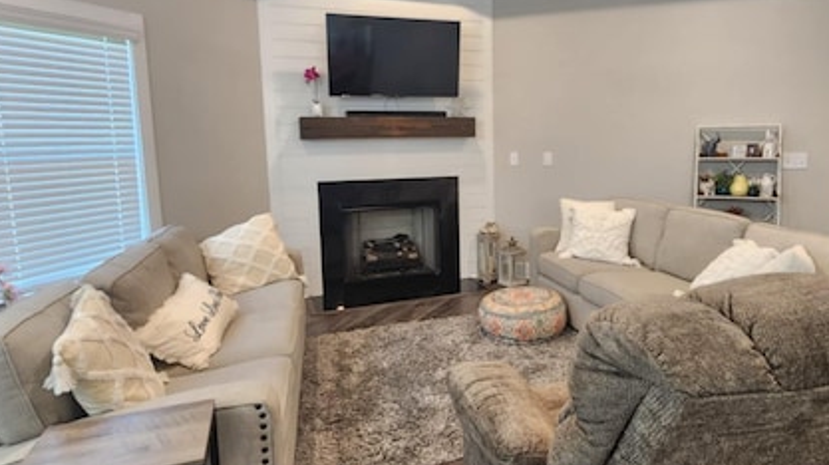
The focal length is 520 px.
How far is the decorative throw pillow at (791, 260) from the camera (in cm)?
239.6
